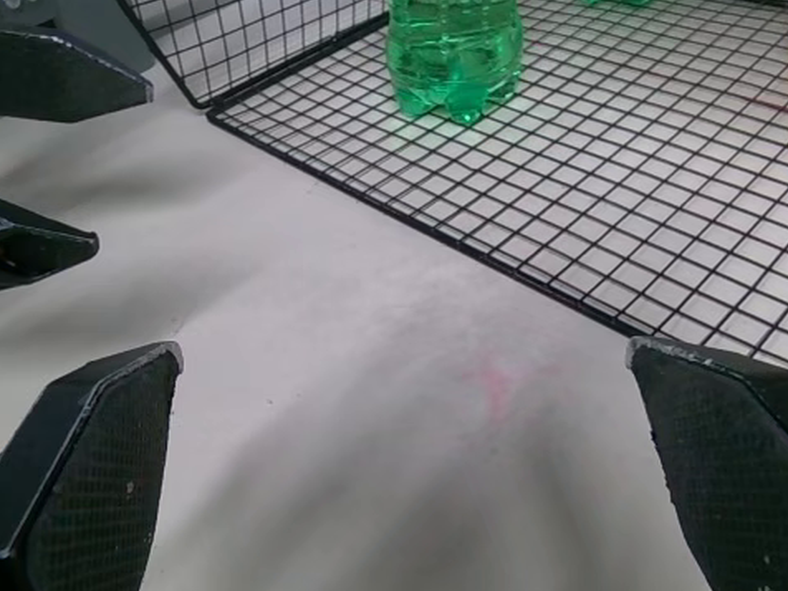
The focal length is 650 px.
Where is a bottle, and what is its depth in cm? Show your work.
Pixel: (452, 52)
Opposite edges: (389, 30), (520, 30)
Apparent size = 520 - 389 = 131 px
Physical size ≈ 5.7 cm
Depth = focal length · physical size / apparent size = 650 · 5.7 / 131 = 28.3 cm
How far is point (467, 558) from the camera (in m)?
0.156
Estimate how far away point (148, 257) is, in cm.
25.0
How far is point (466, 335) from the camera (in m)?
0.208
